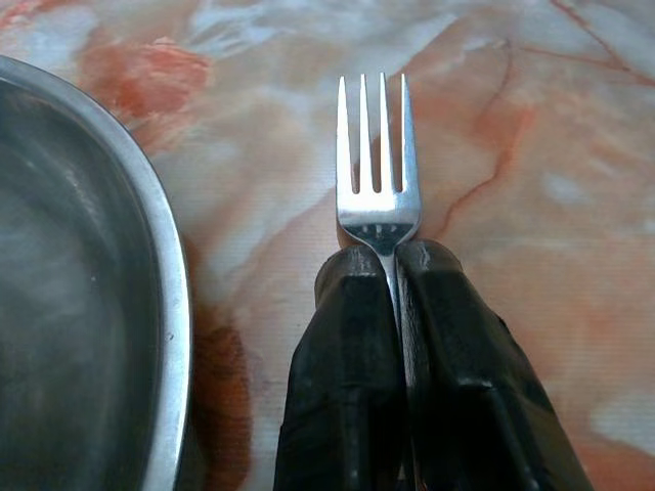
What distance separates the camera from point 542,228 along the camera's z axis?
0.378 feet

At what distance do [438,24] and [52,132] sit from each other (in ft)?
0.463

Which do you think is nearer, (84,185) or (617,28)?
(84,185)

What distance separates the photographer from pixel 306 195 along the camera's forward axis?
0.397 feet

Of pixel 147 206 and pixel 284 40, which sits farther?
pixel 284 40

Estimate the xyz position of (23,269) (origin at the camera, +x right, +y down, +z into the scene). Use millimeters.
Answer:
(-81, 8, 109)

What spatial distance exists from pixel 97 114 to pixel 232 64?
0.232 ft

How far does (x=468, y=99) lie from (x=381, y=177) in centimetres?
4.7

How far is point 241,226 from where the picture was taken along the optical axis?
11.7cm

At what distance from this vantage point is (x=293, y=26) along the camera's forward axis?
16.4cm

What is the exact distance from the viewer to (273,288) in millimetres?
107

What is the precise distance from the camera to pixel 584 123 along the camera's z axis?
13.5 cm

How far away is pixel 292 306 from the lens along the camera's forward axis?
104mm

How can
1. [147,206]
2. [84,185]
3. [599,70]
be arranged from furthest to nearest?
[599,70]
[84,185]
[147,206]

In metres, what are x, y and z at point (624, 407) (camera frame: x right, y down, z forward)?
(0.067, 0.037, 0.093)

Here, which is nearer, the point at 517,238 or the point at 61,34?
the point at 517,238

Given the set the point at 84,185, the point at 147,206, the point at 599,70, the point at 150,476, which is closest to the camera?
the point at 150,476

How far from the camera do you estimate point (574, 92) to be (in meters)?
0.143

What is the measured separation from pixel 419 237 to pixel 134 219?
72 millimetres

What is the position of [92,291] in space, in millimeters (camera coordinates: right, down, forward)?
(-59, 13, 104)

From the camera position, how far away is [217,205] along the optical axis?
121 millimetres

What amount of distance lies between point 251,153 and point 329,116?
3.0 centimetres

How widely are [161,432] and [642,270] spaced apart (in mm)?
120
